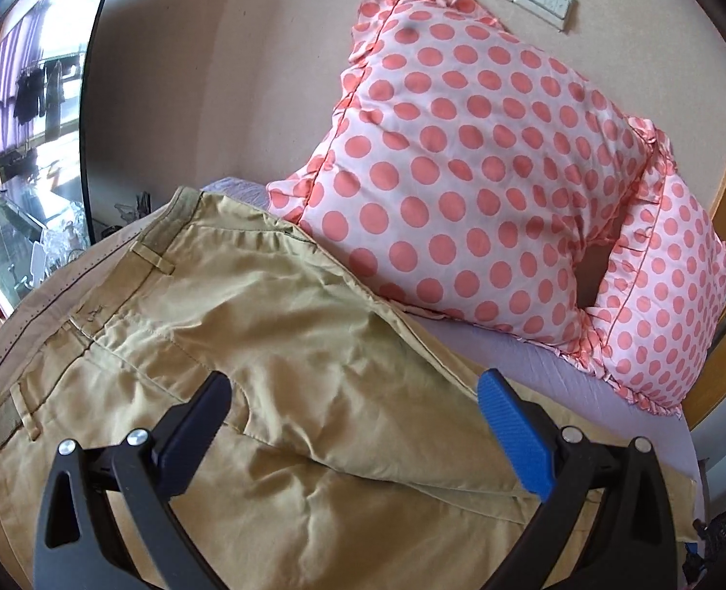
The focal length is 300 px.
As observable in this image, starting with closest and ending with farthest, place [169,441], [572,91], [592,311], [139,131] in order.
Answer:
[169,441] < [572,91] < [592,311] < [139,131]

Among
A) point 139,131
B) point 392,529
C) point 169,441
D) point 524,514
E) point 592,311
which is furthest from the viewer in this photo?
point 139,131

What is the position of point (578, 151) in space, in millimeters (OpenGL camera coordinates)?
(266, 175, -260)

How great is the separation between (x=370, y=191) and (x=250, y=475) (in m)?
0.251

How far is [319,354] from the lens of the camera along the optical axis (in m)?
0.227

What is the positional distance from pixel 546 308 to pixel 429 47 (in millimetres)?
336

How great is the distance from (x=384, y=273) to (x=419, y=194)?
84 millimetres

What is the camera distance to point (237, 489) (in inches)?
4.85

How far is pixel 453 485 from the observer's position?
158mm

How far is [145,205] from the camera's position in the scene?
510 mm

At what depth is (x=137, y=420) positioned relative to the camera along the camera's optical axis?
4.86 inches

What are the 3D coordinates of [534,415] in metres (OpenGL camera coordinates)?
(0.053, -0.037, -0.075)

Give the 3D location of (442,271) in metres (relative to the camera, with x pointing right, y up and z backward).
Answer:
(0.078, 0.023, -0.284)

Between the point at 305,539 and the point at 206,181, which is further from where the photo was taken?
the point at 206,181

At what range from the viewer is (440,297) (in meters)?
0.295

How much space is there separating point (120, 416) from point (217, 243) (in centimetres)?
18.8

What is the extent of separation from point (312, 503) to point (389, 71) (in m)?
0.390

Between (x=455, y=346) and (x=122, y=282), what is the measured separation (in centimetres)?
32.6

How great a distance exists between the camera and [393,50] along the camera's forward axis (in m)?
0.256

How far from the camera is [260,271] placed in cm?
26.6

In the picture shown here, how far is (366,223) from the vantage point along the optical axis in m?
0.275

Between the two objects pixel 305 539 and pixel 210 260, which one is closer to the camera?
pixel 305 539
